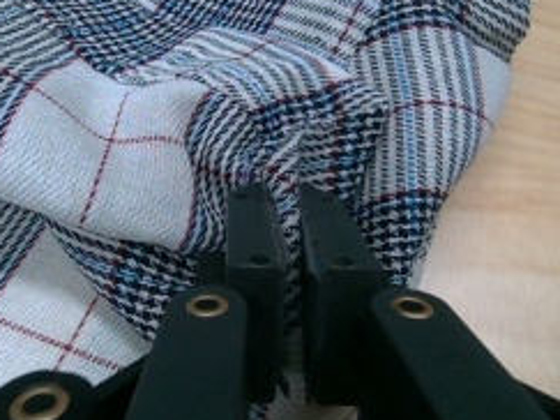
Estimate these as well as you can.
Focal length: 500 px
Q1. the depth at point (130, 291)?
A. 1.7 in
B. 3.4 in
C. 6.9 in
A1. B

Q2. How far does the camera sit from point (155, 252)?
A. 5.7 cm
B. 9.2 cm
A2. B

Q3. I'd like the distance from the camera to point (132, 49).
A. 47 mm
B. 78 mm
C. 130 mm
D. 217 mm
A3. C

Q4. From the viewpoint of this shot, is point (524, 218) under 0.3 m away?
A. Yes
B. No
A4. A

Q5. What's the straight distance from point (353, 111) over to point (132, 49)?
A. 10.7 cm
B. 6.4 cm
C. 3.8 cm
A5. B

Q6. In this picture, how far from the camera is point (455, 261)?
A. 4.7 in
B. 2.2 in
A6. A

